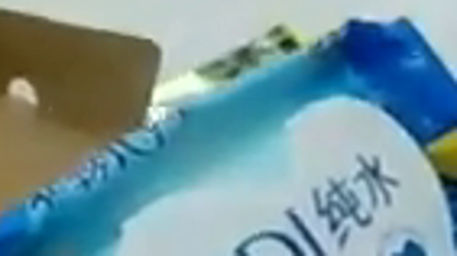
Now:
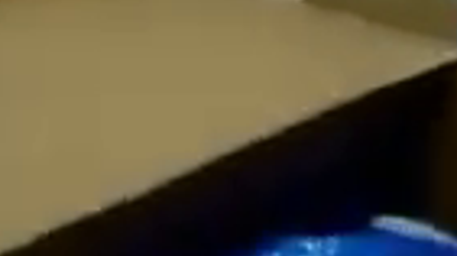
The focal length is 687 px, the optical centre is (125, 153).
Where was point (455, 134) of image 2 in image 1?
hidden
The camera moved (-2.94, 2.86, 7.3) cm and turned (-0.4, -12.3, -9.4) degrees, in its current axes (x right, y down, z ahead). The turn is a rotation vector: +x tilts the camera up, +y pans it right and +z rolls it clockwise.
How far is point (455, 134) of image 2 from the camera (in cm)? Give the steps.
Same point in image 1: hidden, so can't triangulate
Depth ≈ 17.0 cm
